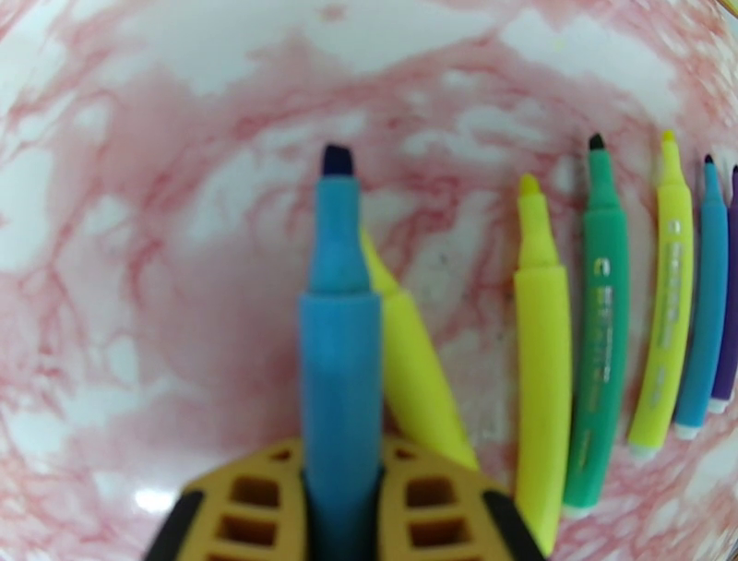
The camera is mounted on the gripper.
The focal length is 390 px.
The yellow pen at (420, 379) is it farther from camera than the blue pen at (339, 305)? Yes or no?
Answer: yes
I want to know how far point (171, 308) is from the camera.
Answer: 3.8 inches
Estimate depth: point (568, 459).
Answer: 3.6 inches
Would you say point (409, 95) sits under 2 inches away from the camera? Yes or no?
Answer: no
